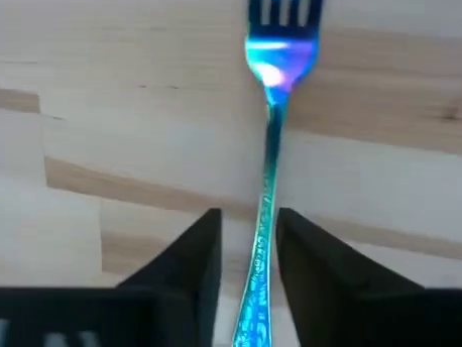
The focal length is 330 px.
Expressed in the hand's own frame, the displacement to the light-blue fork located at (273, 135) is 0.7 cm right, 3.0 cm up and 0.1 cm back.
